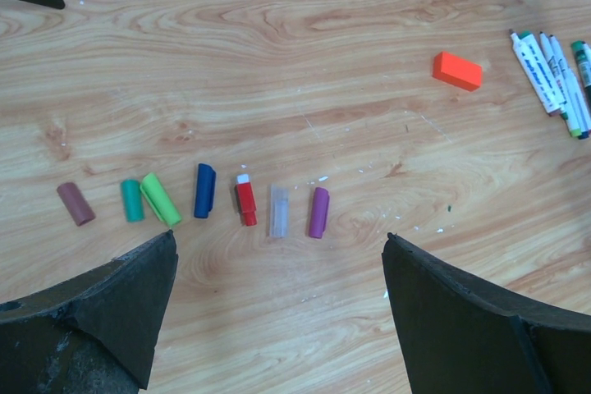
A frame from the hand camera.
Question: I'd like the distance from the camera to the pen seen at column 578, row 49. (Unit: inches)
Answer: 16.9 inches

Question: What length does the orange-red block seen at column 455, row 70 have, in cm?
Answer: 5.4 centimetres

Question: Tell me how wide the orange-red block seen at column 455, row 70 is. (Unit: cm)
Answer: 2.8 centimetres

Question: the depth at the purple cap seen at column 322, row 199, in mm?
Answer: 297 millimetres

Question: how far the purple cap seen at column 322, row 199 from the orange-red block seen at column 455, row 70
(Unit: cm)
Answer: 20.4 centimetres

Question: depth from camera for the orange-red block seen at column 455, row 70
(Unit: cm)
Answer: 36.0 centimetres

